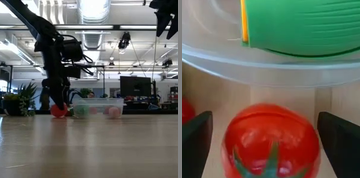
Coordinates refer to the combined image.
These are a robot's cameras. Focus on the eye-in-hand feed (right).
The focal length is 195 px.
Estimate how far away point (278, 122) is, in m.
0.095
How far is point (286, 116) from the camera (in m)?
0.097
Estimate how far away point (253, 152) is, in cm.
9.0
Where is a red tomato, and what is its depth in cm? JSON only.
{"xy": [271, 147], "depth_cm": 8.9}
